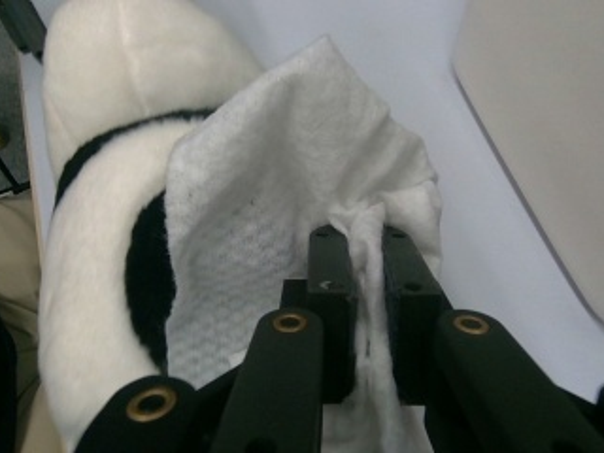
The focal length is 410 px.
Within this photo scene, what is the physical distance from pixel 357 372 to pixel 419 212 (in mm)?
54

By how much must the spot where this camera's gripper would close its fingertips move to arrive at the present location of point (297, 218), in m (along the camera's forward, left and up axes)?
(0.008, 0.014, 0.009)

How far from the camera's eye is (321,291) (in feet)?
0.250

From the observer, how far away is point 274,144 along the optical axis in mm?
106

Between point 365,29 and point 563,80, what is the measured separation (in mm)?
189

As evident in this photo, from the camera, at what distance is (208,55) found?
0.549 feet

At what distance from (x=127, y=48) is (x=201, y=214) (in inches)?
3.96

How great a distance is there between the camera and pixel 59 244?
14.0 centimetres

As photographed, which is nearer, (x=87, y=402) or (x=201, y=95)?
(x=87, y=402)

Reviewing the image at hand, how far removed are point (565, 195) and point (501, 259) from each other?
53mm

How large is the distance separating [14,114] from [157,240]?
4.557 ft

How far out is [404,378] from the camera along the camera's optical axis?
7.9 centimetres

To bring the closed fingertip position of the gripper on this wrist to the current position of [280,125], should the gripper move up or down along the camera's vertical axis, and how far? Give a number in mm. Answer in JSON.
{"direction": "up", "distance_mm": 32}

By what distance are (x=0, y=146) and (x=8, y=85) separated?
239 mm

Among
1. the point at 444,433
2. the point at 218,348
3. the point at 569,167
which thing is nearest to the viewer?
the point at 444,433

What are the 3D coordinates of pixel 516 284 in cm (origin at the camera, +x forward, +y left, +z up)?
(24.3, -13.0, -3.5)

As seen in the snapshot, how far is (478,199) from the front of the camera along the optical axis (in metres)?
0.269

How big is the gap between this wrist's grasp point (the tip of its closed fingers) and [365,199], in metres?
0.018

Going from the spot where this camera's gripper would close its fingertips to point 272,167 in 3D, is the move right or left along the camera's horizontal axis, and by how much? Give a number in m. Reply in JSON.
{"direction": "left", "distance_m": 0.020}

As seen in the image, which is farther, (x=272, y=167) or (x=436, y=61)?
(x=436, y=61)

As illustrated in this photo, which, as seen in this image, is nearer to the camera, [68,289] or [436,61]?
[68,289]

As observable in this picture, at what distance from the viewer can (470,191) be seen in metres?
0.272

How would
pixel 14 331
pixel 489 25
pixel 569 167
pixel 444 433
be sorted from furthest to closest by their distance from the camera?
1. pixel 14 331
2. pixel 489 25
3. pixel 569 167
4. pixel 444 433

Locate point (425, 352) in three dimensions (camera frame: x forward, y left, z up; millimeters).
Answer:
(76, -23, -24)

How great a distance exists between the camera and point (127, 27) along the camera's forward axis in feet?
0.529

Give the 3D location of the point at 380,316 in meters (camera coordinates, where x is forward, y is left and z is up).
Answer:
(0.086, -0.017, -0.019)

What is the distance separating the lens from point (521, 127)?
0.243 metres
